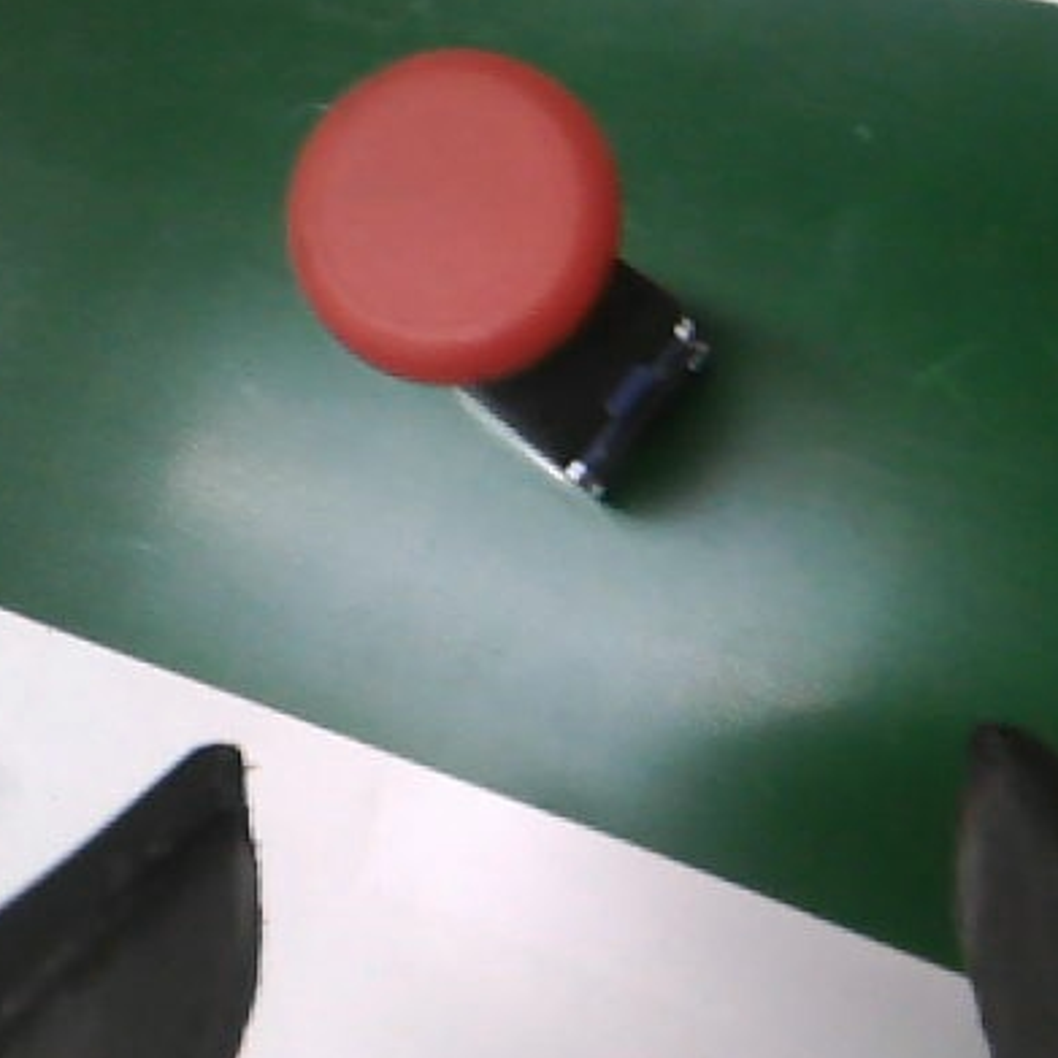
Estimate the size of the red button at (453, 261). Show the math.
Physical size ~ 3.5 cm
Opposite edges: (453, 50), (453, 382)
Size in the image = 382 - 50 = 332 px
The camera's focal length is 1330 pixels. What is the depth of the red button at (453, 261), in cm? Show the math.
Distance = focal length * physical size / size in the image = 1330 * 3.5 / 332 = 14.0 cm
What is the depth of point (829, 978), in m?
0.26
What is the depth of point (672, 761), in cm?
20.6
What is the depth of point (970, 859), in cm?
11.2
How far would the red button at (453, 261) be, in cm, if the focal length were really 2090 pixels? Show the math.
Distance = focal length * physical size / size in the image = 2090 * 3.5 / 332 = 22.0 cm
